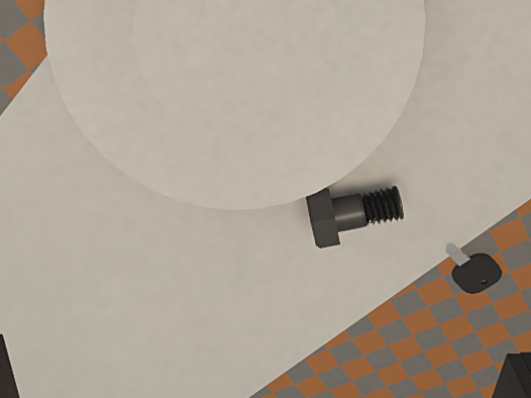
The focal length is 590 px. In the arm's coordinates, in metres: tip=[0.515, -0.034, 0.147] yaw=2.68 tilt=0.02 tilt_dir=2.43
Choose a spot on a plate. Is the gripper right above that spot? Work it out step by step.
Plate: at (234, 68)
Where the gripper would land: (252, 42)
Gap right in the picture ≈ -0.009 m
Gap up in the picture ≈ -0.014 m
Picture right, in the arm's axes = (cos(yaw), sin(yaw)) = (cos(2.68), sin(2.68)) = (-0.895, 0.445)
Picture up, in the arm's axes = (-sin(yaw), cos(yaw)) = (-0.445, -0.895)
Move = gap right × picture right + gap up × picture up = -0.009 × (-0.895, 0.445) + (-0.014) × (-0.445, -0.895) = (0.014, 0.009) m
Goal = tip + move = (0.515, -0.034) + (0.014, 0.009) = (0.529, -0.025) m
Distance to move = √(0.014² + 0.009²) = 0.017 m
Lined up (within 0.02 m)? 0.017 < 0.02, so yes
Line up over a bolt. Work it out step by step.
Bolt: at (350, 212)
Where the gripper would land: (252, 42)
Gap right in the picture ≈ 0.055 m
Gap up in the picture ≈ -0.086 m
Picture right, in the arm's axes = (cos(yaw), sin(yaw)) = (cos(2.68), sin(2.68)) = (-0.895, 0.445)
Picture up, in the arm's axes = (-sin(yaw), cos(yaw)) = (-0.445, -0.895)
Move = gap right × picture right + gap up × picture up = 0.055 × (-0.895, 0.445) + (-0.086) × (-0.445, -0.895) = (-0.011, 0.101) m
Goal = tip + move = (0.515, -0.034) + (-0.011, 0.101) = (0.504, 0.067) m
Distance to move = √((-0.011)² + 0.101²) = 0.102 m
Lined up already (within 0.02 m)? 0.102 ≥ 0.02, so no
